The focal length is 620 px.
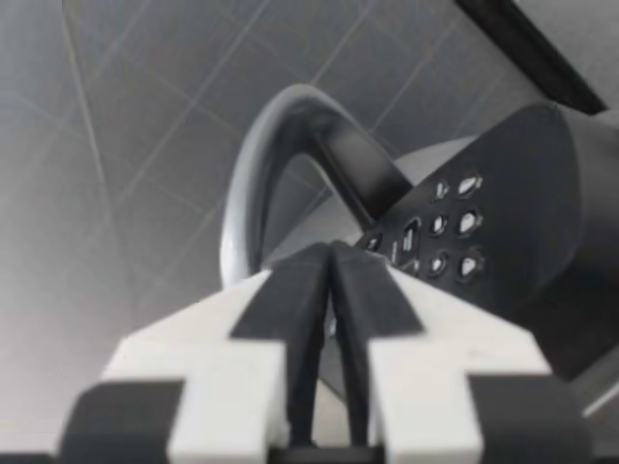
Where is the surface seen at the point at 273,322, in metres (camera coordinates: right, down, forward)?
(-0.007, 0.011, 0.075)

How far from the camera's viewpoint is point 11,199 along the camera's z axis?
0.333 metres

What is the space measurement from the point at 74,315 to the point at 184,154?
118 mm

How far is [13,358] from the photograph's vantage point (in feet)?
1.199

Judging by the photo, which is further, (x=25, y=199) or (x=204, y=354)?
(x=25, y=199)

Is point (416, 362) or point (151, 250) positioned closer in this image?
point (416, 362)

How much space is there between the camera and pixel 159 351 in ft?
0.216

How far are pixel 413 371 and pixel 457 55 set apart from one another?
0.355m

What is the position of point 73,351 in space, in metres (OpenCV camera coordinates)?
(-0.155, 0.075, 0.375)

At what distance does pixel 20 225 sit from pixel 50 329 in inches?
2.64

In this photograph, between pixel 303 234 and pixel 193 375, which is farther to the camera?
pixel 303 234

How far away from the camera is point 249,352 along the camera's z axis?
0.214 ft

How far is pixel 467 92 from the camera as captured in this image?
0.396m

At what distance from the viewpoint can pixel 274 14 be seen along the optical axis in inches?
13.51

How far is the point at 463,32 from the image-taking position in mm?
381

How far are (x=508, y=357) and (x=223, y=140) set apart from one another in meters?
0.313

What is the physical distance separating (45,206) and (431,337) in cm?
32.0

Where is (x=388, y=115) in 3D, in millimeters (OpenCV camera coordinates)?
(37, -71, 388)

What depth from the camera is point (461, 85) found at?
393 millimetres

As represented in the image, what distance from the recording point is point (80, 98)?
0.327m

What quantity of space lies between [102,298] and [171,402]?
13.21 inches
